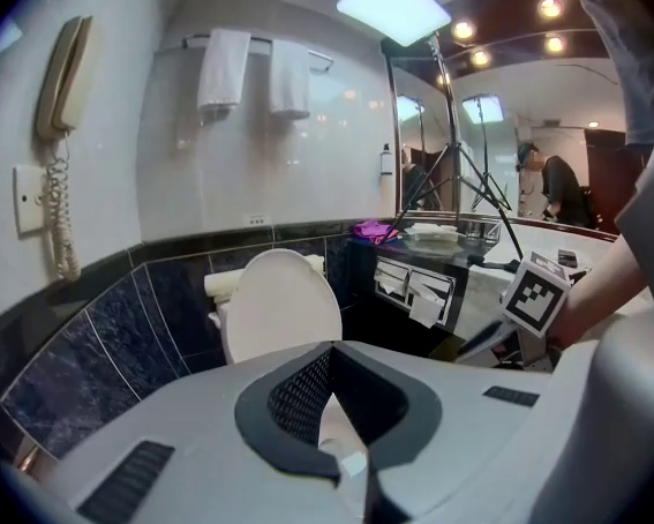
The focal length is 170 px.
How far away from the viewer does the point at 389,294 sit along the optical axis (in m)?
0.668

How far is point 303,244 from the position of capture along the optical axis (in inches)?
28.07

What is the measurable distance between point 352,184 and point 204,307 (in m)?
0.807

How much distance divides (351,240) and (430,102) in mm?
1281

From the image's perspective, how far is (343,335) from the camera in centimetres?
97.6

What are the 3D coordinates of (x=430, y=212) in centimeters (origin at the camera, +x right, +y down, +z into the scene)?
(59.8, -27.9, 89.3)

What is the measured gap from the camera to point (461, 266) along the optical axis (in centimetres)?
41.1

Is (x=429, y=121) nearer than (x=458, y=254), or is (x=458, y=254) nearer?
(x=458, y=254)

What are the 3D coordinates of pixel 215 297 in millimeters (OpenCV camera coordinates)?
(-361, 117, 507)

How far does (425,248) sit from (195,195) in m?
0.837

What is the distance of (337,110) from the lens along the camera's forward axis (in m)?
0.623

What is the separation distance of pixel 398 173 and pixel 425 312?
767 millimetres

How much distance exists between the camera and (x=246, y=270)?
438 mm

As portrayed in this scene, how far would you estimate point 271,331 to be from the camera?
47.8cm

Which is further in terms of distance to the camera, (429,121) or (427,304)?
(429,121)

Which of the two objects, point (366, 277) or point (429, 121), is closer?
point (366, 277)

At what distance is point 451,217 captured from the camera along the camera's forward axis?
836 millimetres

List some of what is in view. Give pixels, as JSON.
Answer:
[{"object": "wall phone", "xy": [61, 77]}]
